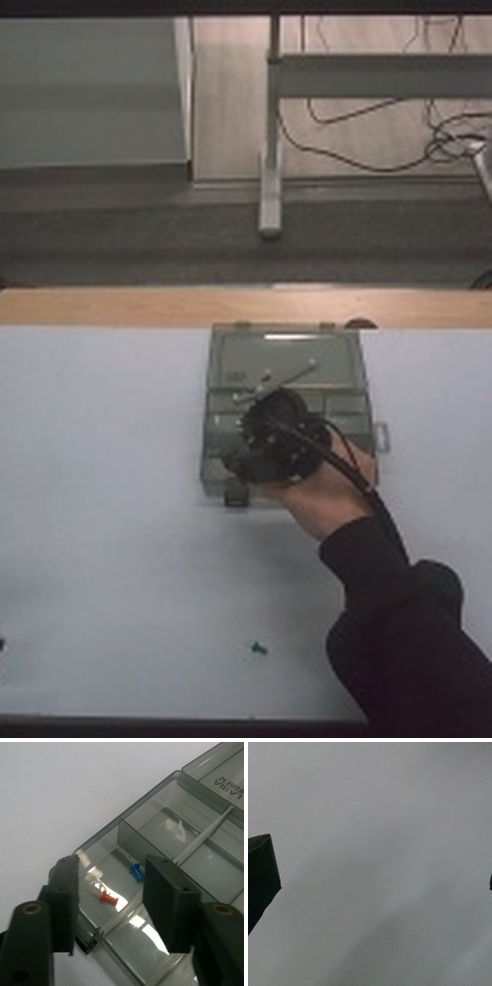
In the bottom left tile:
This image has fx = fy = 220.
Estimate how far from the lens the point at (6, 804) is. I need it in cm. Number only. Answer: 20
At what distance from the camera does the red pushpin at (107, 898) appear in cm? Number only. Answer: 17
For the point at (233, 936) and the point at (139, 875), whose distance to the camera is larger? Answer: point at (139, 875)
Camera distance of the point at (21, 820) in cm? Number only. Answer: 20
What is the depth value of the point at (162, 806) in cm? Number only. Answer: 21
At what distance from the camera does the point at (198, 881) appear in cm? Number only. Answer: 18
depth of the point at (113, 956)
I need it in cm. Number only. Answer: 15
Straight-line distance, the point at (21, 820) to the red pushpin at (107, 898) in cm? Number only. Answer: 11
